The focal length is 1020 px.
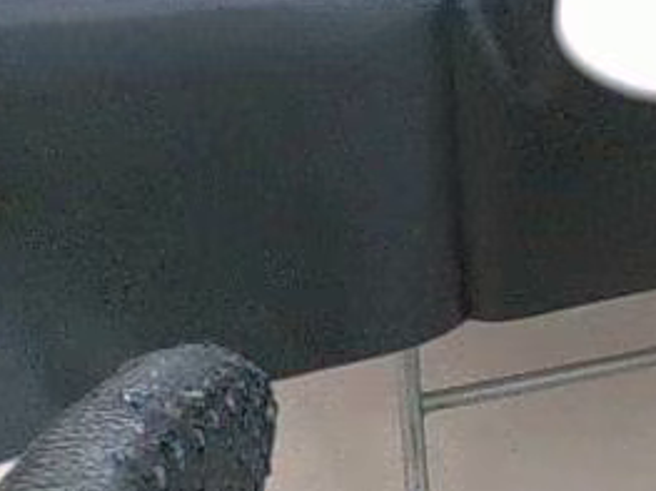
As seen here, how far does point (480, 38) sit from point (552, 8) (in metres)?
0.019

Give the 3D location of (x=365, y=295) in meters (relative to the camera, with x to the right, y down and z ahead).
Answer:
(0.010, 0.013, 0.264)

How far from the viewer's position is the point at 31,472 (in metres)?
0.075

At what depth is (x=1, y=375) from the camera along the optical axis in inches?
10.01

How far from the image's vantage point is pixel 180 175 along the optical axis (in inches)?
9.64

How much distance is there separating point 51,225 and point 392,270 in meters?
0.082

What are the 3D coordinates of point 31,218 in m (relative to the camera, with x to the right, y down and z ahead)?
(-0.066, -0.006, 0.244)

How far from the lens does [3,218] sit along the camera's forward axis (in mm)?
243

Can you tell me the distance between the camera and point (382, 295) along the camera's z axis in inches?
10.44

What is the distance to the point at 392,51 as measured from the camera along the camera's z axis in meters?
0.238

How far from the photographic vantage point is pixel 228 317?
0.261 meters

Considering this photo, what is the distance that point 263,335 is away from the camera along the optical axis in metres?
0.265

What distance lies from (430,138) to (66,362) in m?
0.104

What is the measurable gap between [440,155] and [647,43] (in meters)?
0.058

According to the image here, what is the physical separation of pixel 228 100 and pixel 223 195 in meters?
0.023

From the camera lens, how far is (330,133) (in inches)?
9.63

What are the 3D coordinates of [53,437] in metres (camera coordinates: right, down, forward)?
(-0.020, 0.014, 0.079)
